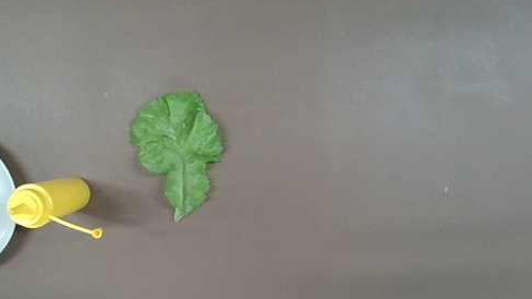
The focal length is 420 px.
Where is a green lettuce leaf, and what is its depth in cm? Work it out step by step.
Pixel: (174, 136)
Edges: (153, 100), (207, 191)
Apparent size = sqrt((207 - 153)^2 + (191 - 100)^2) = 106 px
True size ≈ 14.2 cm
Depth = focal length * true size / apparent size = 420 * 14.2 / 106 = 56.3 cm
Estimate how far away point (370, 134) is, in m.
0.571
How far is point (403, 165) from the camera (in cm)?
57.6
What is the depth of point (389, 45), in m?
0.555
